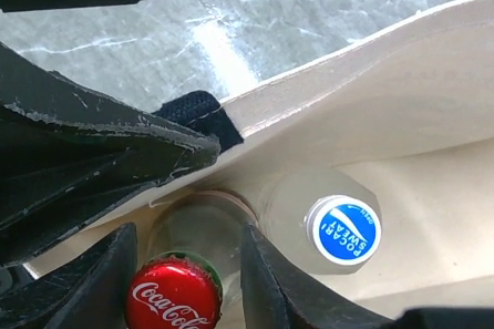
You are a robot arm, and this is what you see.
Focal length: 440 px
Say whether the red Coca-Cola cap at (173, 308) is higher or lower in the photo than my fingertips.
lower
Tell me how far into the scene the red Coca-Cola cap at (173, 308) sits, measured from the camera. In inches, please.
4.7 inches
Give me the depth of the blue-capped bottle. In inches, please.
7.5 inches
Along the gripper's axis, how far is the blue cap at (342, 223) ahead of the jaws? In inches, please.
1.0 inches
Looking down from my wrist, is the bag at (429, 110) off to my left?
no
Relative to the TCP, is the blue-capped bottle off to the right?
yes
